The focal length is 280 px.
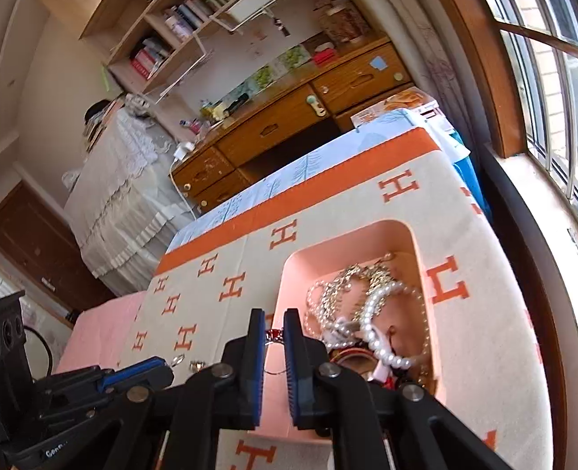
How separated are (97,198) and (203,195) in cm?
92.6

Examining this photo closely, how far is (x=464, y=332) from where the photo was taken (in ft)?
0.531

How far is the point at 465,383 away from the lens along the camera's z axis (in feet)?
0.448

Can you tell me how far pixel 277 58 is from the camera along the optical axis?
4.151 feet

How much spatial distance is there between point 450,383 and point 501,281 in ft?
0.289

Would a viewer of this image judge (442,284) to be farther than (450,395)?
Yes

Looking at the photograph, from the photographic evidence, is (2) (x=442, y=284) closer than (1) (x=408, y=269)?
Yes

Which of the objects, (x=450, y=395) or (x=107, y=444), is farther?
(x=450, y=395)

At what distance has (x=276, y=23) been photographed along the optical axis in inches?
34.45

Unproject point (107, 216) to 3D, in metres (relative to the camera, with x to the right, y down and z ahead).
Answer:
(-1.216, -0.139, 1.544)

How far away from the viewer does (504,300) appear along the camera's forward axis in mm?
154

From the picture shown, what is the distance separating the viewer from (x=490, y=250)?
18.6 centimetres

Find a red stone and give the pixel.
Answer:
[273, 336]

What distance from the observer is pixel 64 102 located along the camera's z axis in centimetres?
144.9

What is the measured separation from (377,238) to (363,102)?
32.44 inches

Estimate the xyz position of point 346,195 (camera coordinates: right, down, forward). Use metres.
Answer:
(0.078, -0.054, 0.366)

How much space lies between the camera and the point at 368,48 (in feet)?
2.401

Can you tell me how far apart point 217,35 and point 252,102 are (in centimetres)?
52.4
